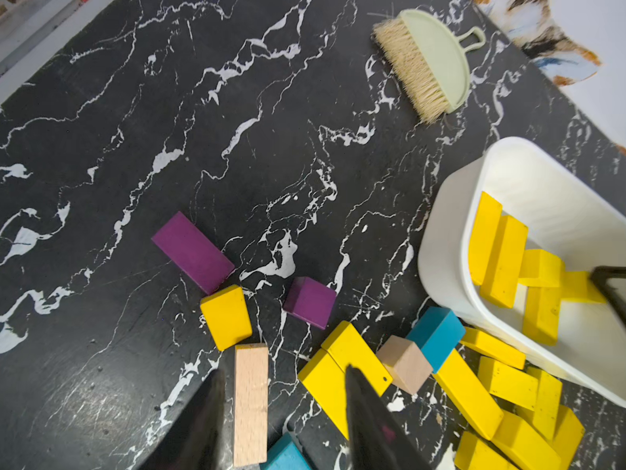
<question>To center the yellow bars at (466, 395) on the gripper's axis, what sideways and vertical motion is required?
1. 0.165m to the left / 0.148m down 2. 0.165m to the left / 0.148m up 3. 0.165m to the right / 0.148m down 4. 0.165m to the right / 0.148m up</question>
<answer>3.</answer>
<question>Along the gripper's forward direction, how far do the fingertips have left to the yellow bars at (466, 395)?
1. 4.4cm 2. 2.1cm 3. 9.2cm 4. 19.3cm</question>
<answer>3.</answer>
